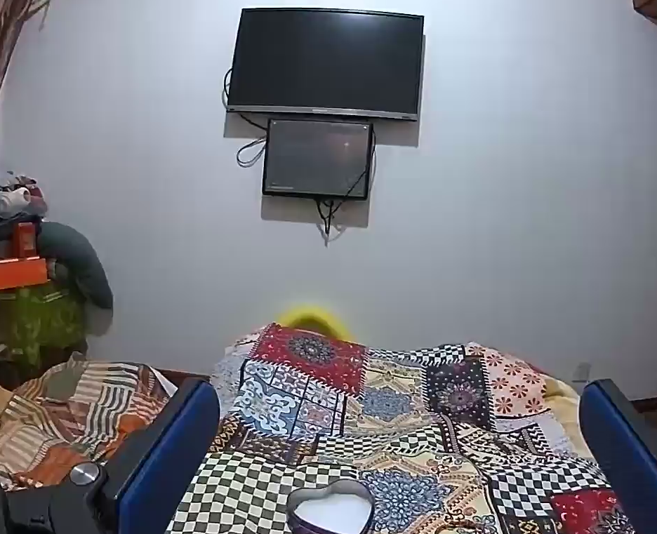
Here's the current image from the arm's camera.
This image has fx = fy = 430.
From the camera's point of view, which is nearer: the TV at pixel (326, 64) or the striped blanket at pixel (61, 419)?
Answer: striped blanket
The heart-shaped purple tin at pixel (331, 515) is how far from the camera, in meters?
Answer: 0.43
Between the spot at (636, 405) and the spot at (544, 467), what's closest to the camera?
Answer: spot at (544, 467)
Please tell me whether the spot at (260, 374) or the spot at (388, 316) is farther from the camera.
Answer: spot at (388, 316)
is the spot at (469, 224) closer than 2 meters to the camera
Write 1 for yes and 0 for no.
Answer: 1
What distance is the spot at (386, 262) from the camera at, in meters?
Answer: 1.67
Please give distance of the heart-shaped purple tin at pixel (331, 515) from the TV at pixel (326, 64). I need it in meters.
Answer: 1.48
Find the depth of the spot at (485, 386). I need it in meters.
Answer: 0.89
